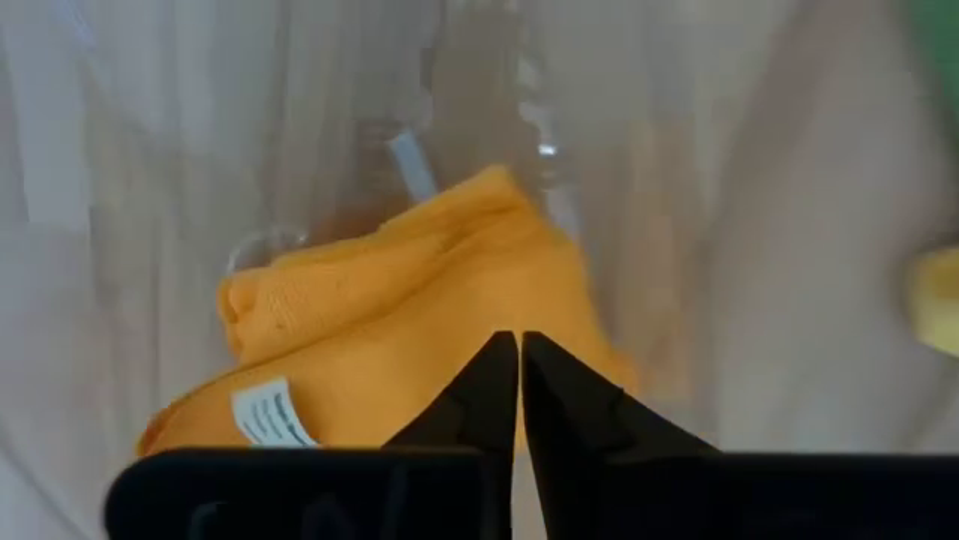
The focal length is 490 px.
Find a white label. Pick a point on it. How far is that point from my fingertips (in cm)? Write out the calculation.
Where the fingertips would meet: pixel (528, 359), depth ≈ 11.0 cm
White label: pixel (264, 413), depth ≈ 15.0 cm
Ahead = object depth − fingertip depth = 15.0 − 11.0 = 4.0 cm
Right of the fingertips ≈ -7.8 cm
Down from the fingertips ≈ 2.4 cm
Distance = √(ahead² + right² + down²) = √(4.0² + (-7.8)² + 2.4²) = 9.1 cm
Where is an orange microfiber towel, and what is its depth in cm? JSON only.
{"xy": [364, 317], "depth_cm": 15.2}
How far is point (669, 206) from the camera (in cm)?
17.9
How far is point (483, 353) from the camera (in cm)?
9.1
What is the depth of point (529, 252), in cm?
14.7
